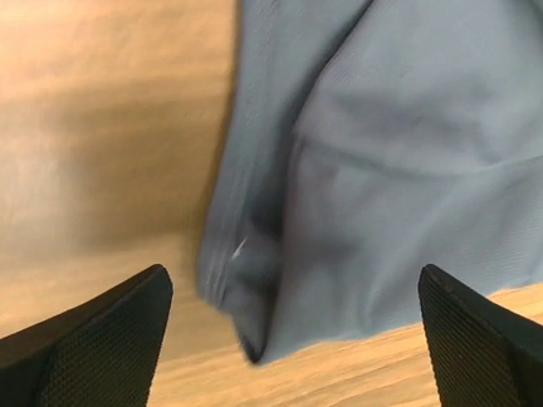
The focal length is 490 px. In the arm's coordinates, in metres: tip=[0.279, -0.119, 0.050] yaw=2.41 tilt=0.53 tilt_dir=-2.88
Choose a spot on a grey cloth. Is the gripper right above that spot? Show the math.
Grey cloth: pixel (475, 94)
Going straight down, the gripper lands at: (273, 242)
Error right in the picture ≈ 0.082 m
Error up in the picture ≈ 0.042 m
Picture right, in the arm's axes = (cos(yaw), sin(yaw)) = (cos(2.41), sin(2.41)) = (-0.744, 0.668)
Picture up, in the arm's axes = (-sin(yaw), cos(yaw)) = (-0.668, -0.744)
Move = error right × picture right + error up × picture up = 0.082 × (-0.744, 0.668) + 0.042 × (-0.668, -0.744) = (-0.089, 0.024) m
Target = tip + move = (0.279, -0.119) + (-0.089, 0.024) = (0.190, -0.095) m
Length of the move = √((-0.089)² + 0.024²) = 0.092 m
Lined up (within 0.02 m)? 0.092 ≥ 0.02, so no
